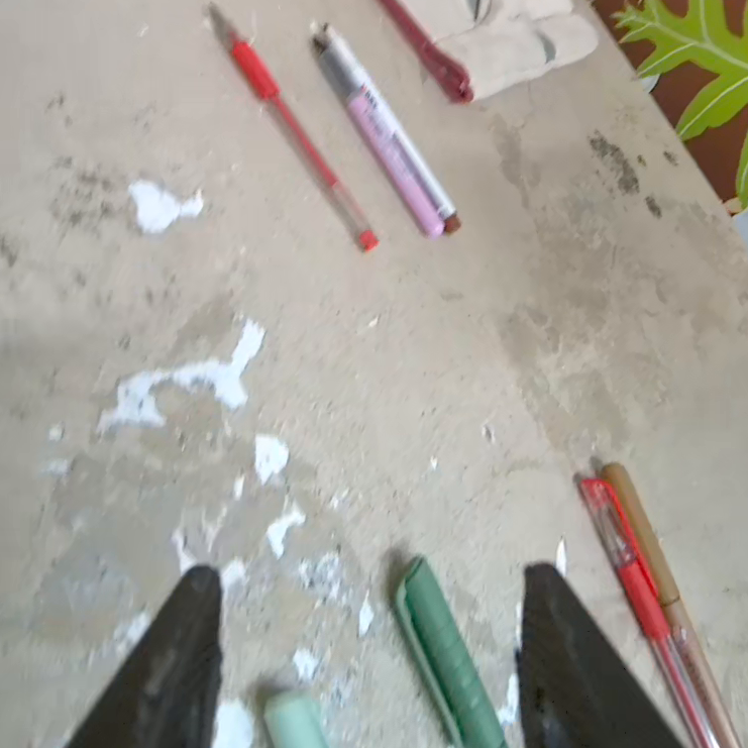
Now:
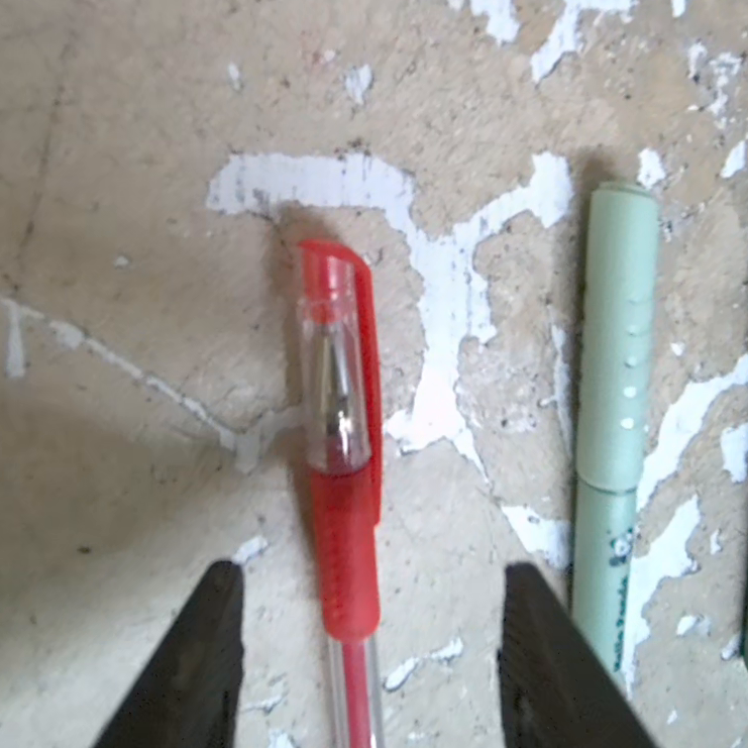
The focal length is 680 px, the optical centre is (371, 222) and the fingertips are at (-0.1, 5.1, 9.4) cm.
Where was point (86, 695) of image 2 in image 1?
out of view
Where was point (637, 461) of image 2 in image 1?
out of view
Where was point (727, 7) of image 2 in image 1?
[312, 528]
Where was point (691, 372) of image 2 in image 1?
out of view
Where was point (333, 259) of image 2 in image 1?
out of view
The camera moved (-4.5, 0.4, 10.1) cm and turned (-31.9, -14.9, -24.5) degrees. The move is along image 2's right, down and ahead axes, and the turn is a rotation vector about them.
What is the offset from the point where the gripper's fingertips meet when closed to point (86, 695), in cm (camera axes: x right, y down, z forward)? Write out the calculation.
In image 1: out of view, so can't triangulate
Depth by eye: about 10.7 cm
Right of the camera: about -4.5 cm
Down from the camera: about 7.0 cm
Offset = (right, down, depth) - fingertips = (-4.5, 7.0, 10.7) - (-0.1, 5.1, 9.4) = (-4.4, 1.9, 1.3) cm
Would closing now pinch that exact spot? no
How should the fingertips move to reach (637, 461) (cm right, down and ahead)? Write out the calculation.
In image 1: out of view, so can't triangulate
Depth by eye: about 13.6 cm
Right of the camera: about 5.3 cm
Down from the camera: about 4.5 cm
Offset = (right, down, depth) - fingertips = (5.3, 4.5, 13.6) - (-0.1, 5.1, 9.4) = (5.4, -0.6, 4.2) cm
Would closing now pinch that exact spot? no
